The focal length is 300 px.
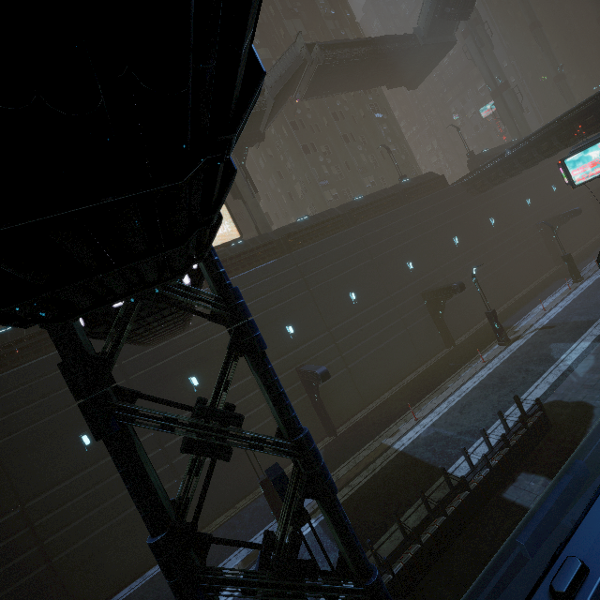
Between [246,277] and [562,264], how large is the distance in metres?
32.5

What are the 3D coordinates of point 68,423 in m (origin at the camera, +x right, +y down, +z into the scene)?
(-11.42, 6.09, 14.82)

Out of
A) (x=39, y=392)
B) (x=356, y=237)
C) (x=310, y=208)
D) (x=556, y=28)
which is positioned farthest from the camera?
(x=556, y=28)

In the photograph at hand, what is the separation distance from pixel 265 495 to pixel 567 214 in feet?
116

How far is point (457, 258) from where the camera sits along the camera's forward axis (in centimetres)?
2630

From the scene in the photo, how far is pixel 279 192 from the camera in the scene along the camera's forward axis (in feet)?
125

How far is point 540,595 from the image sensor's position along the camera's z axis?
311 cm

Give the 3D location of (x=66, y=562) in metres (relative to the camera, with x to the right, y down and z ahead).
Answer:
(-10.88, 12.19, 13.95)

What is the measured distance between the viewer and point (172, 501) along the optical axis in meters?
5.45

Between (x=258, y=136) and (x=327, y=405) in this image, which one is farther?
(x=258, y=136)

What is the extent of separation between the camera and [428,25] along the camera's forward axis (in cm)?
2905

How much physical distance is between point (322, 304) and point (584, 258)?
2794cm

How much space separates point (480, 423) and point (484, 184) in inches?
868

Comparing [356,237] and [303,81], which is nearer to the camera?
[356,237]

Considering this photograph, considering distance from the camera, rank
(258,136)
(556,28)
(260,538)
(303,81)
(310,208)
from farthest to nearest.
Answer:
1. (556,28)
2. (310,208)
3. (303,81)
4. (258,136)
5. (260,538)

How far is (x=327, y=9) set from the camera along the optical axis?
38.6 meters

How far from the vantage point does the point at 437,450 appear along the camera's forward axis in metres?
13.6

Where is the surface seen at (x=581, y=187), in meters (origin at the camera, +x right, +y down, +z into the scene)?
(33.37, -13.27, 35.53)

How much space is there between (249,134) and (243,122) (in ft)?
86.5

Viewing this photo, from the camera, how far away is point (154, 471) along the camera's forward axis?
5266mm

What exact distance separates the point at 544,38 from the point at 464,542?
229ft

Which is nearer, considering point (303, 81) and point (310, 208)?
point (303, 81)

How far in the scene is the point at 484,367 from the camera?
18.7 metres
